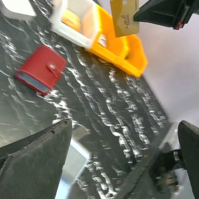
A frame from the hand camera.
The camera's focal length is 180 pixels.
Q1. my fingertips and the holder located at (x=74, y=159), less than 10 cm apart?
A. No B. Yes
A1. A. No

